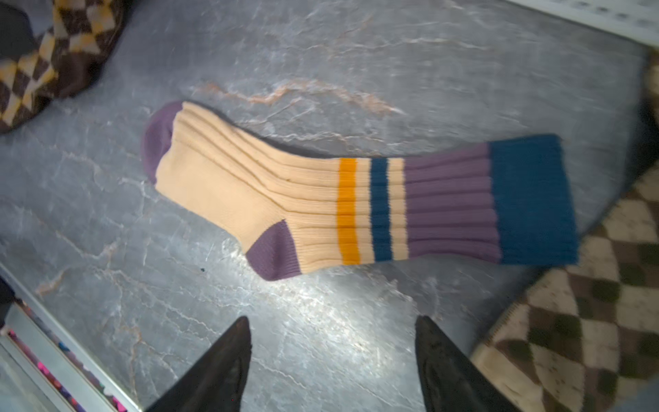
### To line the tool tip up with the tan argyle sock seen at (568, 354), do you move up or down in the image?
down

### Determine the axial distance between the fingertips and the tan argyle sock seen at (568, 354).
2.1 cm

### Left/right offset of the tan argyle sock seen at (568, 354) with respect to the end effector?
right: 13.6 cm

